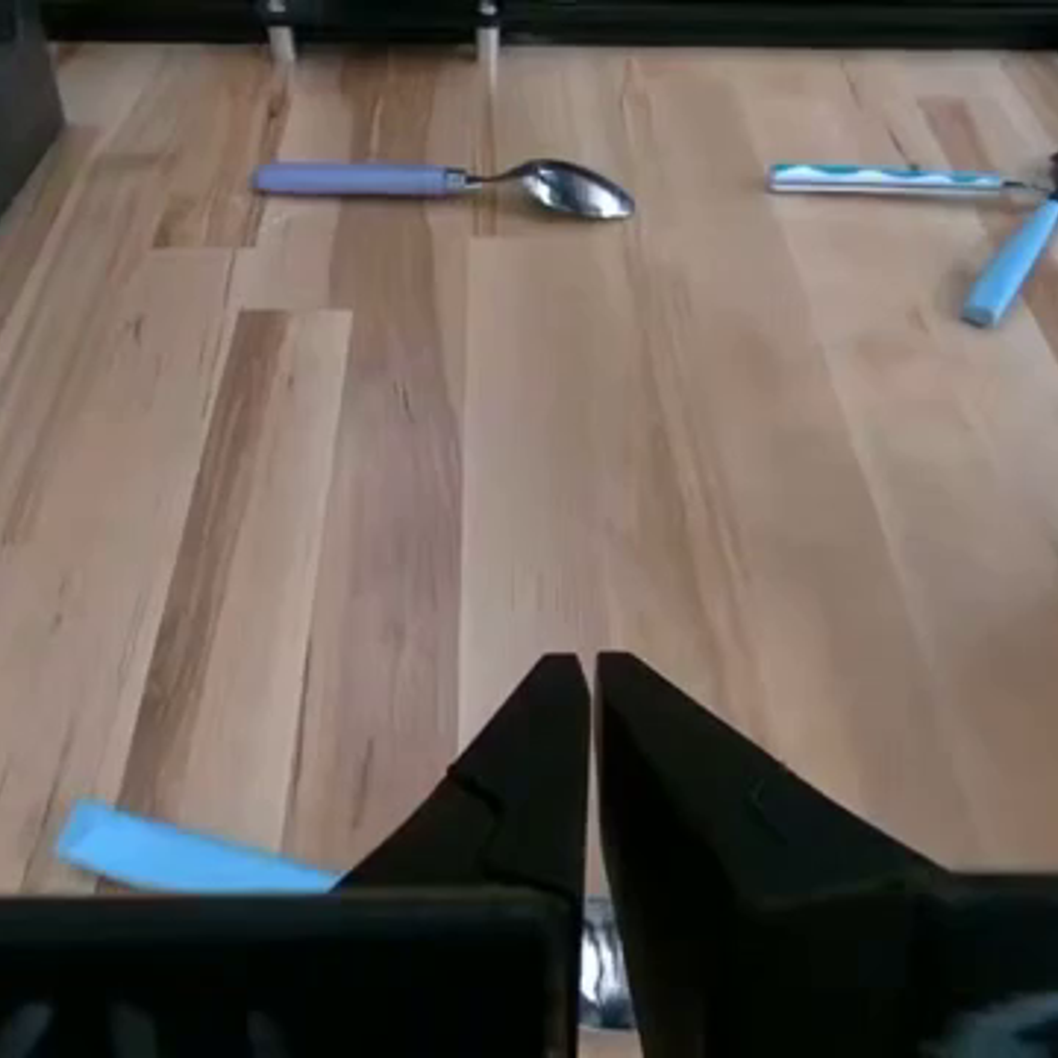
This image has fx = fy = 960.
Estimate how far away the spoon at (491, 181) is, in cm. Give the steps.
Real size ≈ 16.2 cm
Endpoints: (266, 164), (629, 193)
Apparent size = √((629 - 266)² + (193 - 164)²) = 364 px
Depth = focal length × real size / apparent size = 960 × 16.2 / 364 = 42.7 cm
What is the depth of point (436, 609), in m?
0.285
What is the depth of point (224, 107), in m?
0.462
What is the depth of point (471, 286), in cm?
38.0
